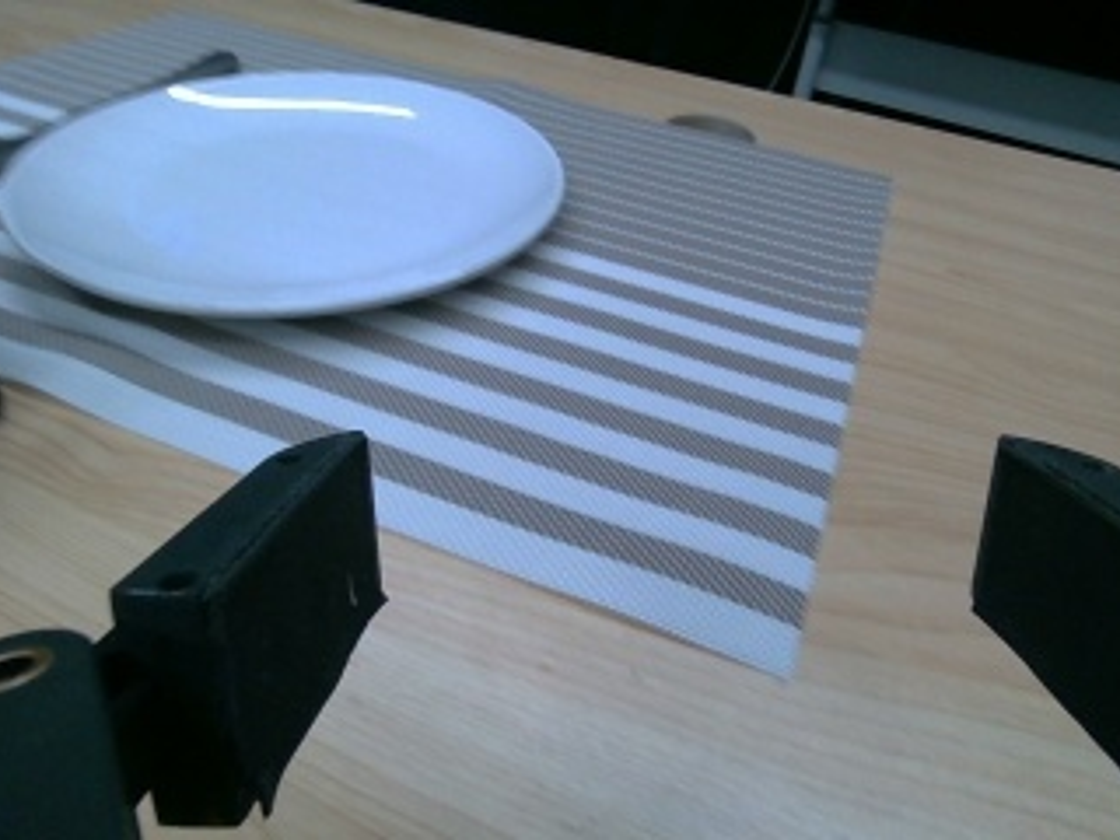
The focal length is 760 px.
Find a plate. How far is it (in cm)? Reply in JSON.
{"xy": [260, 194], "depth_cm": 30.7}
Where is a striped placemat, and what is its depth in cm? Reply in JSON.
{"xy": [593, 400], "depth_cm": 23.8}
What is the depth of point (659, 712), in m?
0.17
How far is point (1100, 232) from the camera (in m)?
0.37
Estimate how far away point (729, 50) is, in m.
1.89
